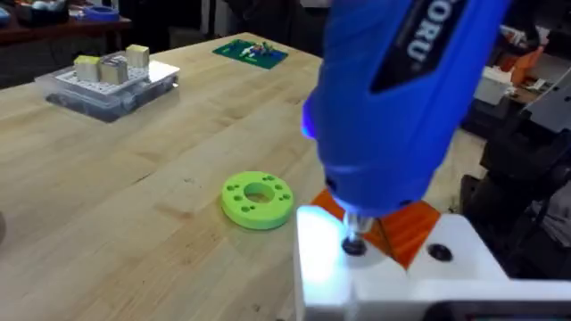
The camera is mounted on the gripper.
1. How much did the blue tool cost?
Can't tell from the photo.
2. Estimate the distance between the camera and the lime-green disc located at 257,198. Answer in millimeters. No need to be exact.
413
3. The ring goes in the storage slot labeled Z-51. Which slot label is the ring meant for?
Z-51
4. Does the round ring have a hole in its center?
Yes, there is a hole in the middle of it.
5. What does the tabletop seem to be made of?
It seems to be made of light wood.
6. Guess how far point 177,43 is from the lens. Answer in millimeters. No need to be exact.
2486
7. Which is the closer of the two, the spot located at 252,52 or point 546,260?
point 546,260
